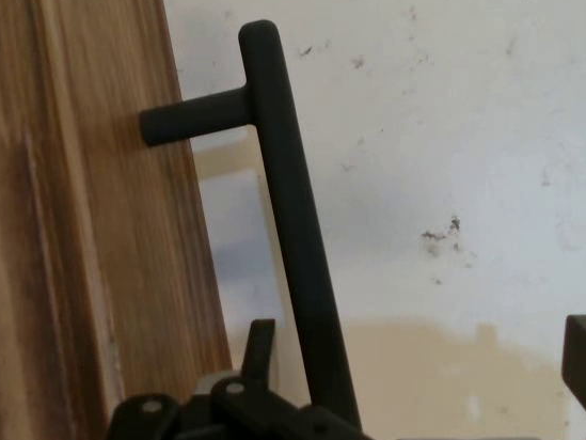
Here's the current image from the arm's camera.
[request] Let me know the depth of the handle seen at (296, 236). (in mm) Roughly is fine.
[reply] 219 millimeters
[request] How far is the surface at (230, 418) from me, looking through this camera (mm)? Roughly is fine.
[reply] 123 millimeters
[request] How far does the camera sit from the surface at (19, 16) (mm)? Roughly is fine.
[reply] 178 millimeters
[request] From the camera, how far is the surface at (532, 293) (mm)? Roughly is fine.
[reply] 270 millimeters
